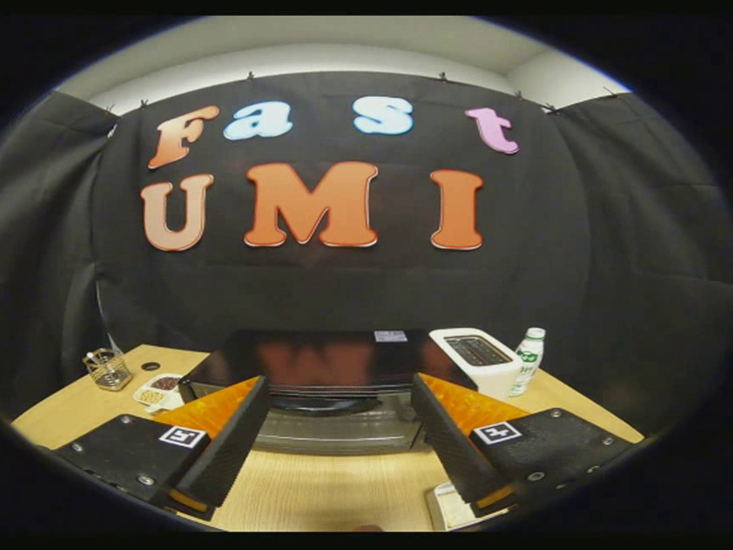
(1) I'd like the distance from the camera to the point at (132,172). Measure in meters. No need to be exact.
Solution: 0.66 m
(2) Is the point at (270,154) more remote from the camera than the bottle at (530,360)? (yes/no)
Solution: yes
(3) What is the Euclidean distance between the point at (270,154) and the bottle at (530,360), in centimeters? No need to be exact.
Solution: 87 cm
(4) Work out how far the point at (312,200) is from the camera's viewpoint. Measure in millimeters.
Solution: 695 mm
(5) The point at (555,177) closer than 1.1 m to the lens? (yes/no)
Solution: yes
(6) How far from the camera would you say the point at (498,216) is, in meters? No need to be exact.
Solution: 0.73 m
